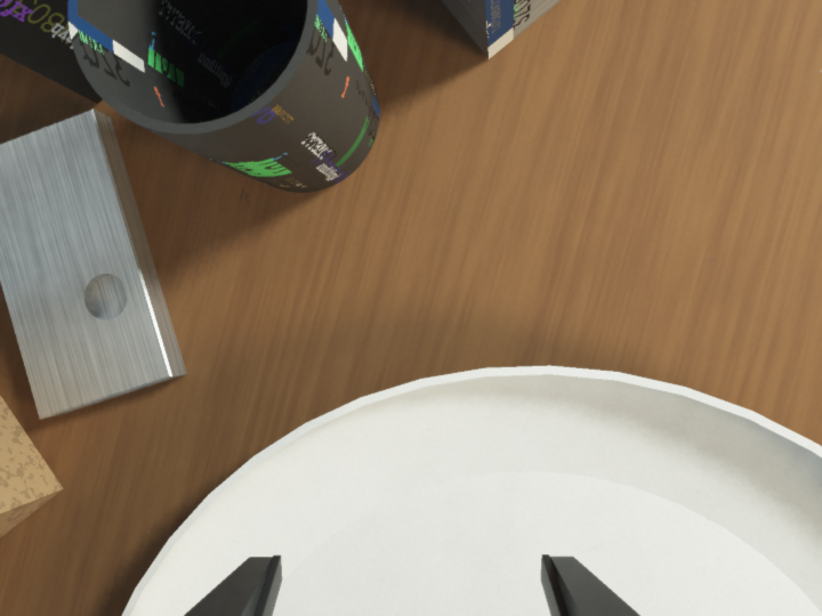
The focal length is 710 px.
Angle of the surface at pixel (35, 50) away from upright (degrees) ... 0
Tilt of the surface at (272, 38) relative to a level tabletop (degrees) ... 87
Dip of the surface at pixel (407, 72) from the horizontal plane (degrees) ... 0
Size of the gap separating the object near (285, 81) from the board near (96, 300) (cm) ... 3.1
